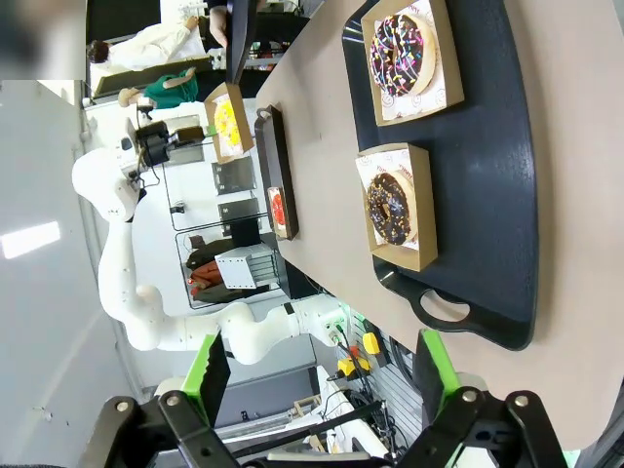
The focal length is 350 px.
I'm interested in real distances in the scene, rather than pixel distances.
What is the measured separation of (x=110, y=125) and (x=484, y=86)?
4.43 metres

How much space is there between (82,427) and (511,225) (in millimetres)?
3232

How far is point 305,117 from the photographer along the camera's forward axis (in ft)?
2.45

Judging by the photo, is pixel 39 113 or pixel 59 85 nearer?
pixel 39 113

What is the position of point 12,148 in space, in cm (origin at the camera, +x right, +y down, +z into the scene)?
(-231.4, -71.4, 194.4)

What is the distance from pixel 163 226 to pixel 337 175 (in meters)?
3.80

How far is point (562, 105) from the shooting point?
209mm

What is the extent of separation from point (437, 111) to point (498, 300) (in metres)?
0.20

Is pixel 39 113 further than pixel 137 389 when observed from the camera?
No

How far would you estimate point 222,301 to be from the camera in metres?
4.22

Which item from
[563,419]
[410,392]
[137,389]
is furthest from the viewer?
[137,389]

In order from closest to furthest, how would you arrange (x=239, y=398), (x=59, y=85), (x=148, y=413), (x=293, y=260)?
(x=148, y=413) → (x=293, y=260) → (x=59, y=85) → (x=239, y=398)

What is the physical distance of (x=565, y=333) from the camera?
24.3cm

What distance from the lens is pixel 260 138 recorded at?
3.793 ft

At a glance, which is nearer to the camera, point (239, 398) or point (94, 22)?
point (94, 22)

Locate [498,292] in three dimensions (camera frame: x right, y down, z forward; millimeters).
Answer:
(186, 51, 318)

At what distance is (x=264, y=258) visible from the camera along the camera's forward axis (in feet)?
7.23

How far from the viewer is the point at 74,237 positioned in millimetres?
3077

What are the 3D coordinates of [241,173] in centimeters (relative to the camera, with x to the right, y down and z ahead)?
(-88.7, -84.8, 428.6)

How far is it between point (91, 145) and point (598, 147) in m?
4.59

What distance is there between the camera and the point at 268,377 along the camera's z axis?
4695 millimetres

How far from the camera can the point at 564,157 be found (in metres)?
0.22

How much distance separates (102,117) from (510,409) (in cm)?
464.0
